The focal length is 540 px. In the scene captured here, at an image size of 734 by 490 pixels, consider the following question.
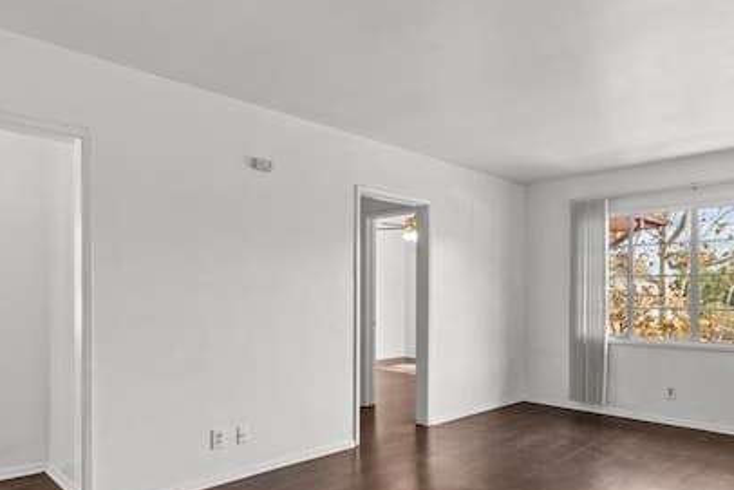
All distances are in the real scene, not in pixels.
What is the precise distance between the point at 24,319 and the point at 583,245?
16.9 ft

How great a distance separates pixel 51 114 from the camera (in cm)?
330

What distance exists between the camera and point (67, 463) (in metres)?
3.79

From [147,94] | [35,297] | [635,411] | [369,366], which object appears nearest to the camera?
[147,94]

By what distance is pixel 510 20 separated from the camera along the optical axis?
271 cm

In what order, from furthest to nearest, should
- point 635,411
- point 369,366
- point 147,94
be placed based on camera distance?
point 369,366
point 635,411
point 147,94

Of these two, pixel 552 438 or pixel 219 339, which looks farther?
pixel 552 438

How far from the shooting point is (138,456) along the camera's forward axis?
341 cm

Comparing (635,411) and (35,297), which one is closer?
(35,297)

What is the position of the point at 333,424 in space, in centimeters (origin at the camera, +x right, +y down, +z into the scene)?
(-26, 149, 444)

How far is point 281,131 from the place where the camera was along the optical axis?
430 cm

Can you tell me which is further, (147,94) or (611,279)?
(611,279)

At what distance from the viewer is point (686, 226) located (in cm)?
515

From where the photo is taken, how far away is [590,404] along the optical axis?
5.62 metres

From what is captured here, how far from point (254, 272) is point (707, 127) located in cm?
370

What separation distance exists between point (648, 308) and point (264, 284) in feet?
12.8

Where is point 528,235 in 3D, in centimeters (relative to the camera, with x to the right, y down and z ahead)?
(197, -10, 644)

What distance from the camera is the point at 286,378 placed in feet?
13.7

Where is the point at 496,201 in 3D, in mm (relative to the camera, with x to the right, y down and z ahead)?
(1498, -486, 6170)

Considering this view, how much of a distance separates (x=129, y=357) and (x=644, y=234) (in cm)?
487

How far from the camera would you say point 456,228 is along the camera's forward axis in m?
5.67

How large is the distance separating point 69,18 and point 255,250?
1704 millimetres

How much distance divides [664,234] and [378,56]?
3.76m
